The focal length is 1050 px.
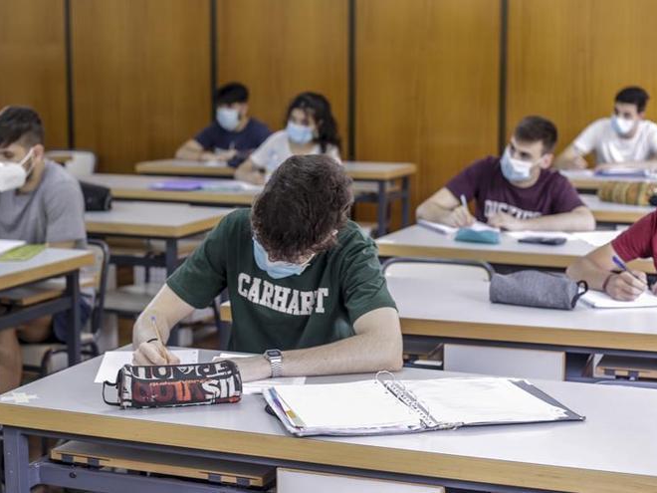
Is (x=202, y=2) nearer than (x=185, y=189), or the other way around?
(x=185, y=189)

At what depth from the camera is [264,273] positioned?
98.9 inches

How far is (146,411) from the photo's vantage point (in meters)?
1.97

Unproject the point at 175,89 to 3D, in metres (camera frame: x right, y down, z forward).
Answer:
(-1.30, -1.34, 8.90)

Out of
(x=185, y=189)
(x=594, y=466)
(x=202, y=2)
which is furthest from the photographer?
(x=202, y=2)

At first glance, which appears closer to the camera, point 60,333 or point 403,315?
point 403,315

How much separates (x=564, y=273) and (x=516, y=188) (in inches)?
39.1

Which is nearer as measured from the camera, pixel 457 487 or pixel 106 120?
pixel 457 487

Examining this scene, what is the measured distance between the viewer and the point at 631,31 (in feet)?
24.7

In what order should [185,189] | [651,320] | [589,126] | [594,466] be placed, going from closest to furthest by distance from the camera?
1. [594,466]
2. [651,320]
3. [185,189]
4. [589,126]

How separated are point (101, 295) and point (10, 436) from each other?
6.11 feet

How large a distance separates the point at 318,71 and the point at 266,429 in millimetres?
6727

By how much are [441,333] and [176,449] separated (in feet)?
3.16

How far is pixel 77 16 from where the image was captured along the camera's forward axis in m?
9.13

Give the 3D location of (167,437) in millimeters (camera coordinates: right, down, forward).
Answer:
(-293, 349, 1909)

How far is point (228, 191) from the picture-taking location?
18.4 ft

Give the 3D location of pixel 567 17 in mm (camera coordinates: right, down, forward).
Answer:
(1751, -1675, 7669)

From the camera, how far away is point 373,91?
8.25m

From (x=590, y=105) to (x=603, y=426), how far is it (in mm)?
6141

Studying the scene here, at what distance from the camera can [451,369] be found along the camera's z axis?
8.93 ft

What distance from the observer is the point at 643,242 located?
317 cm

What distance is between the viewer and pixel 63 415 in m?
1.98

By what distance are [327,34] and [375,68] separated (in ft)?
1.60
